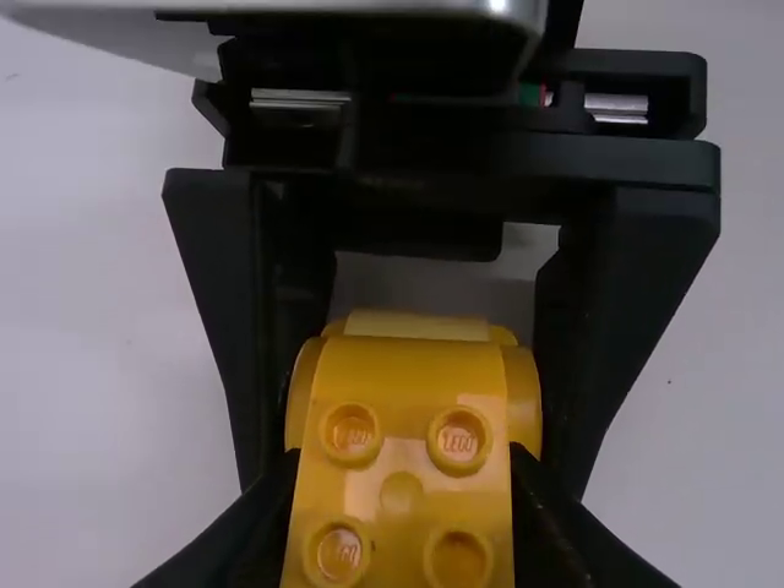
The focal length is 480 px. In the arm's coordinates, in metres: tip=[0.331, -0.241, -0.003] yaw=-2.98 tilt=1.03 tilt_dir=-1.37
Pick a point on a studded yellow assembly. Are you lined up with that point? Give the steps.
Studded yellow assembly: pixel (404, 491)
Spot straight below the gripper: (404, 472)
Offset right in the image ≈ 0.001 m
Offset up in the image ≈ -0.007 m
Image right, in the arm's axes = (cos(yaw), sin(yaw)) = (cos(-2.98), sin(-2.98)) = (-0.987, -0.161)
Image up, in the arm's axes = (-sin(yaw), cos(yaw)) = (0.161, -0.987)
Move = offset right · image right + offset up · image up = 0.001 · (-0.987, -0.161) + (-0.007) · (0.161, -0.987) = (-0.002, 0.007) m
New position = tip + move = (0.331, -0.241) + (-0.002, 0.007) = (0.329, -0.234) m
Length of the move = √((-0.002)² + 0.007²) = 0.007 m
Lined up (within 0.02 m)? 0.007 < 0.02, so yes
